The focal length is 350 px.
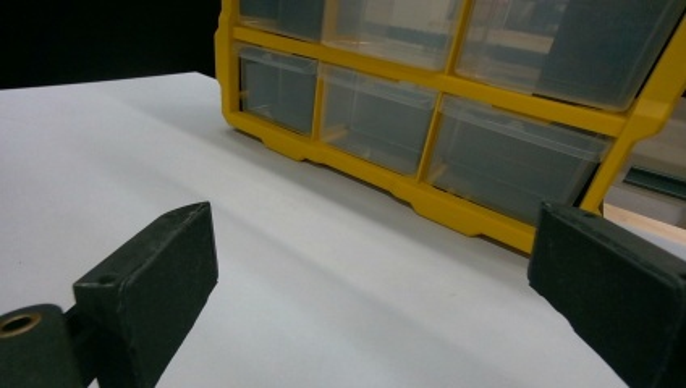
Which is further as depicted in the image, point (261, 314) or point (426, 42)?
point (426, 42)

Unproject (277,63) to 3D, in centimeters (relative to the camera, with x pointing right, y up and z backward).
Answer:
(-6.5, 13.1, -35.3)

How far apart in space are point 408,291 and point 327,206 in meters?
0.111

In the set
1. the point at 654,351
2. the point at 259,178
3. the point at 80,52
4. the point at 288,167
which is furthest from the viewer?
the point at 80,52

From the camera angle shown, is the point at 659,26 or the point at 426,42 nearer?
the point at 659,26

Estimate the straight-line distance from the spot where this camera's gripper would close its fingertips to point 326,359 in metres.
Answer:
0.106

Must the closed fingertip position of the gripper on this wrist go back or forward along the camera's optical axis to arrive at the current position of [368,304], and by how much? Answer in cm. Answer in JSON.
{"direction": "forward", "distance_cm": 10.4}

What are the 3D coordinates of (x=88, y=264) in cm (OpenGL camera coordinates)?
(-15.8, -4.4, -21.7)

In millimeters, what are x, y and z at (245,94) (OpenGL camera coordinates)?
(-115, 117, -415)

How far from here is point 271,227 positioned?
0.273 metres

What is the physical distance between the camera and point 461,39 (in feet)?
0.845

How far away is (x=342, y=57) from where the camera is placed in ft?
1.023

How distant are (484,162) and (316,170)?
16.5 cm

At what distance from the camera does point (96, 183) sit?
0.296 m

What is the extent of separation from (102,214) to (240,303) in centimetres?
14.1

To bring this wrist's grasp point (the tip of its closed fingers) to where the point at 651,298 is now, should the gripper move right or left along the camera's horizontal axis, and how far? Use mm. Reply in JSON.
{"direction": "right", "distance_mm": 45}

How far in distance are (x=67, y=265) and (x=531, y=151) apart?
319 mm

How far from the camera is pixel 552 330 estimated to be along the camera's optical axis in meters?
0.216

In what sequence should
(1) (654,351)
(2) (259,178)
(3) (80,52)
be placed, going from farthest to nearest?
(3) (80,52), (2) (259,178), (1) (654,351)

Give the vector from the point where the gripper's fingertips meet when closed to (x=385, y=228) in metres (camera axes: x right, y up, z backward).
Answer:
(0.027, -0.022, -0.179)

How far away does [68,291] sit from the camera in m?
0.197

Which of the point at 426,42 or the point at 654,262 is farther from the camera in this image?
the point at 426,42

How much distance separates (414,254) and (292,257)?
0.092 metres

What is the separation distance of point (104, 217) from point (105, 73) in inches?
45.16

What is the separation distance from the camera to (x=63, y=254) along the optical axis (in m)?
0.221

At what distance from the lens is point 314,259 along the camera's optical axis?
24.7 centimetres

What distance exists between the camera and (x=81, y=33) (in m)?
1.057
